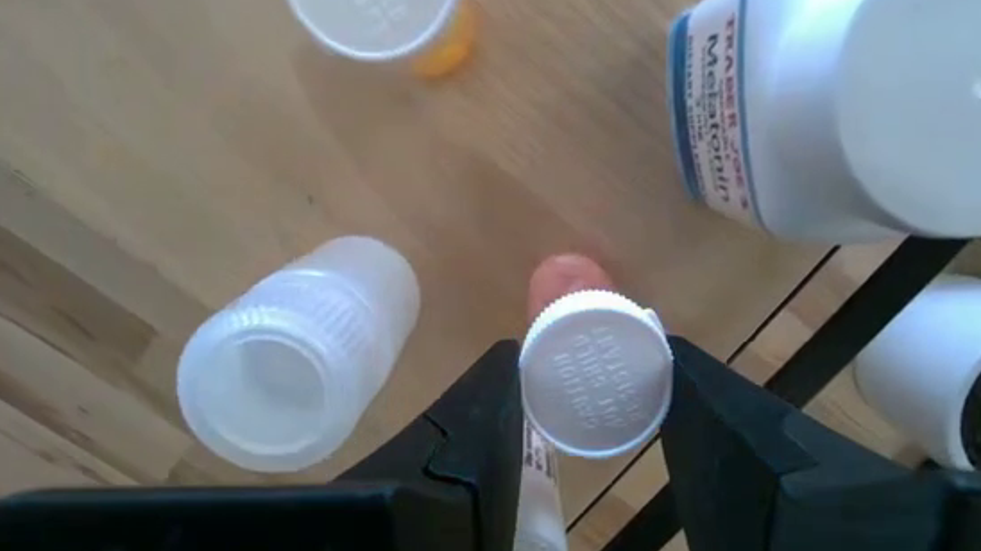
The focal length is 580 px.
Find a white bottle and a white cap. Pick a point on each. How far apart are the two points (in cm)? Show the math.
White bottle: pixel (887, 74), depth ≈ 7.2 cm
White cap: pixel (595, 360), depth ≈ 8.9 cm
Gap across the image ≈ 5.2 cm
Depth gap = 8.9 - 7.2 = 1.7 cm
Straight-line distance = √(gap across the image² + depth gap²) = √(5.2² + 1.7²) = 5.5 cm
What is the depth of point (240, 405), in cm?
9.5
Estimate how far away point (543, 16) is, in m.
0.142
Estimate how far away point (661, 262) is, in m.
0.158
